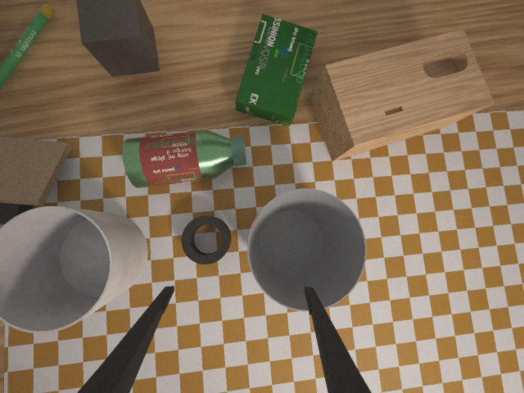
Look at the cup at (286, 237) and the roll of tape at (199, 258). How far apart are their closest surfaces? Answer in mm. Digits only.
24
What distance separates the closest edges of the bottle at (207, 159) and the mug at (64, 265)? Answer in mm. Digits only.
34
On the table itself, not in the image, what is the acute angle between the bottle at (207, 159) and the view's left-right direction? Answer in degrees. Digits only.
8
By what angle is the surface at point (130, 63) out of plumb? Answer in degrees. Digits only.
0
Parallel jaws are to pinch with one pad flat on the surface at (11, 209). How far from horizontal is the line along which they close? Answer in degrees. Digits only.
90
